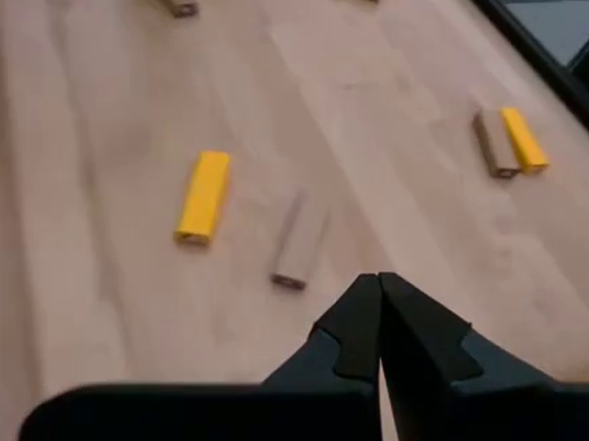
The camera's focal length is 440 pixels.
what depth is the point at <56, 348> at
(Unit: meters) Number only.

0.269

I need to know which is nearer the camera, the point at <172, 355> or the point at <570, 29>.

point at <172, 355>

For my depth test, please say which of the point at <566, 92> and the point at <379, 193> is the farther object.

point at <566, 92>

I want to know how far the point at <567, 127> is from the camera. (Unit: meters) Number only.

0.452

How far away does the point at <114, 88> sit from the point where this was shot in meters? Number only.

0.384

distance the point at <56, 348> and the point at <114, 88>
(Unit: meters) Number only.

0.219

